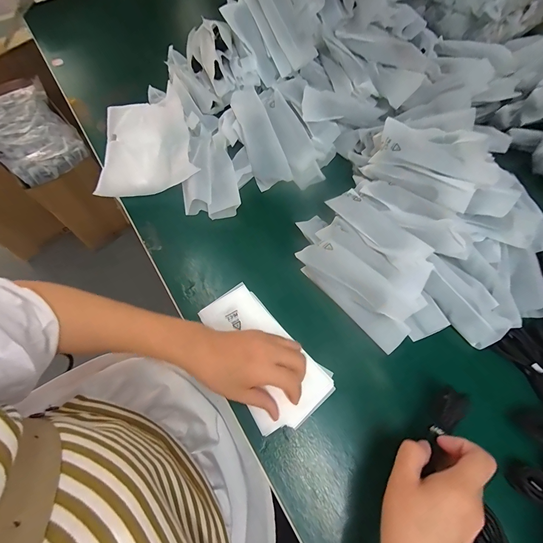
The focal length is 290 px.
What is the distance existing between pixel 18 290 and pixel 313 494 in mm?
369

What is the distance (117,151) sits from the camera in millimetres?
482

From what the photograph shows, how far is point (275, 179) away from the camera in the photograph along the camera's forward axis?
48.6 cm

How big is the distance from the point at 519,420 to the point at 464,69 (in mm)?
533

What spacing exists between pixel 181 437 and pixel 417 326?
1.064 feet

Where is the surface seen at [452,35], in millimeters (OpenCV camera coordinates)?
(360, -469, 582)

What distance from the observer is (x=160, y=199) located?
47.6 centimetres

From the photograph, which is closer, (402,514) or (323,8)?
(402,514)

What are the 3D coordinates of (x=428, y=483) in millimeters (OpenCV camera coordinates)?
(135, 183, 252)

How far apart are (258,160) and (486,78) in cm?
40.4

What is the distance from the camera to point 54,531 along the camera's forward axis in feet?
0.555

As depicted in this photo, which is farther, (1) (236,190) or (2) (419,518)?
(1) (236,190)

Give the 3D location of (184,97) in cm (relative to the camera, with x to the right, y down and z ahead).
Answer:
(-15.2, -30.3, 51.1)

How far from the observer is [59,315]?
0.306 metres

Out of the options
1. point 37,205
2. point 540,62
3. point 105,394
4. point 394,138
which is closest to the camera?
point 105,394

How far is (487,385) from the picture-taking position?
1.213 feet

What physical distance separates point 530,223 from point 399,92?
0.273m

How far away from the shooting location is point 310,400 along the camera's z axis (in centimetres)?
35.1

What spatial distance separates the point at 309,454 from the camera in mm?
330

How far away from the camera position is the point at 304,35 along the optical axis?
0.477m

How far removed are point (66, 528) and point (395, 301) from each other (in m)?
0.348

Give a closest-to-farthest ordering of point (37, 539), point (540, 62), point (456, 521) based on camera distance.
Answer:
point (37, 539) → point (456, 521) → point (540, 62)

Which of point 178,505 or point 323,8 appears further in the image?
point 323,8
